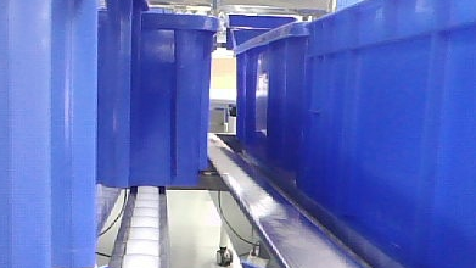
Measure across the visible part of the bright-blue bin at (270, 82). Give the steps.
Actual size ≈ 16.1 cm
Edge pixels: (268, 164), (272, 30)
Apparent size = sqrt((272 - 268)^2 + (164 - 30)^2) = 134 px
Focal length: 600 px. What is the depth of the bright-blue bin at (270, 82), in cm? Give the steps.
Distance from the camera = focal length * actual size / apparent size = 600 * 16.1 / 134 = 72.1 cm
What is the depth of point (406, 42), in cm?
35.6
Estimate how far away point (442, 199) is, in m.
0.32
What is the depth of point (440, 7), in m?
0.31
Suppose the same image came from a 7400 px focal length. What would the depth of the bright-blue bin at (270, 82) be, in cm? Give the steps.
Distance from the camera = focal length * actual size / apparent size = 7400 * 16.1 / 134 = 889.1 cm
